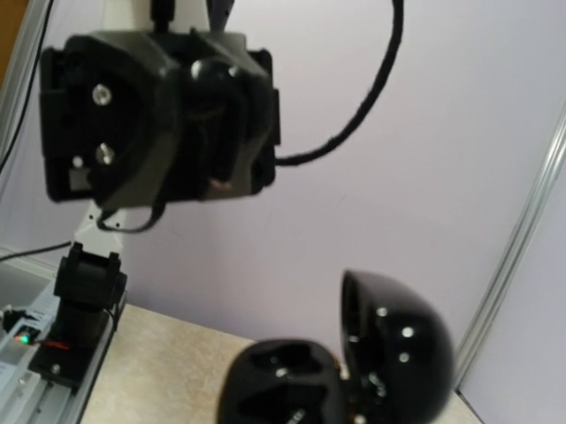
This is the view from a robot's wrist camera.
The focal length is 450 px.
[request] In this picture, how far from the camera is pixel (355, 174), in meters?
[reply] 0.827
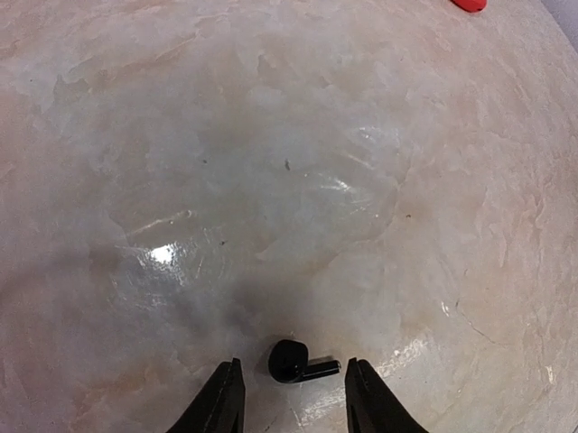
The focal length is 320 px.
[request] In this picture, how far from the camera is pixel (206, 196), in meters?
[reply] 0.132
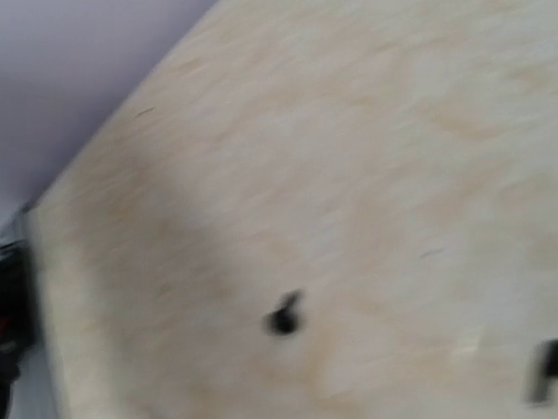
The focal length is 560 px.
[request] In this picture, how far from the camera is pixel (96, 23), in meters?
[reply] 0.740
